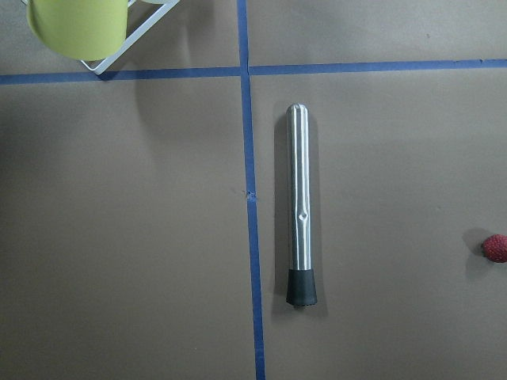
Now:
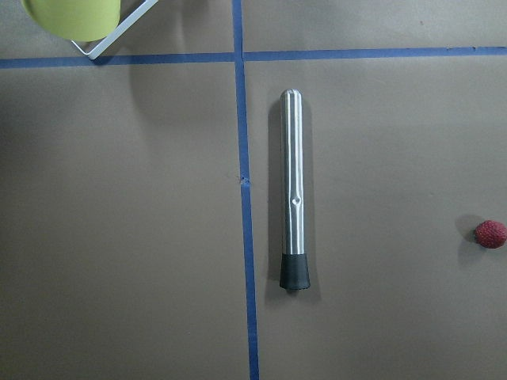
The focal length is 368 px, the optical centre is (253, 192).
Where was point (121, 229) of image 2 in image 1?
[127, 244]
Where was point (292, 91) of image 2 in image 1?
[299, 106]
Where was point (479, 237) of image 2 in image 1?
[487, 251]
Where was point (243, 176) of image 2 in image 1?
[249, 191]
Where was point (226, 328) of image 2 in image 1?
[233, 343]
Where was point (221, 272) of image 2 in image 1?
[227, 287]
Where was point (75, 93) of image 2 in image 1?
[81, 108]
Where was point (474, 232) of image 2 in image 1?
[482, 246]
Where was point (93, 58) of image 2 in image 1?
[98, 74]
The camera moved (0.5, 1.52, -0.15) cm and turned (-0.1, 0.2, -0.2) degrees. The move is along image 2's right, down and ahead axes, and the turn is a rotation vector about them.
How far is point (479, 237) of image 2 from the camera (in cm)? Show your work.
Match in image 1: (487, 251)
Lens distortion: small
With the camera's turn undone = (487, 251) rotated by (0.1, -0.2, 0.2) degrees = (485, 251)
Shift in y = 251 - 237 = 14 px
Pixels from centre = 251 - 192 = 59 px
Depth = (focal length · move down - pixels from centre · move ahead) / shift = (368 · 1.52 - 59 · (-0.15)) / 14 = (559.36 - (-8.85)) / 14 = 568.21 / 14 = 40.6 cm
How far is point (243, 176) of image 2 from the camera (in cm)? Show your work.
Match in image 1: (249, 191)
Lens distortion: small
With the camera's turn undone = (249, 191) rotated by (0.1, -0.2, 0.2) degrees = (248, 190)
Shift in y = 190 - 176 = 14 px
Pixels from centre = 190 - 192 = -2 px
Depth = (focal length · move down - pixels from centre · move ahead) / shift = (368 · 1.52 - (-2) · (-0.15)) / 14 = (559.36 - 0.3) / 14 = 559.06 / 14 = 39.9 cm
